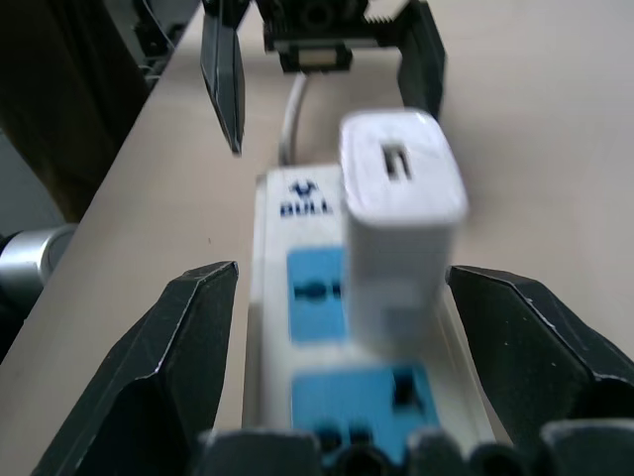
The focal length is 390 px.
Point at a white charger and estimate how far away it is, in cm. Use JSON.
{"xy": [403, 188], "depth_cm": 8.0}
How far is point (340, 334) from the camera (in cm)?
10.0
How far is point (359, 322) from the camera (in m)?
0.10
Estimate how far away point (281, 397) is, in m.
0.09
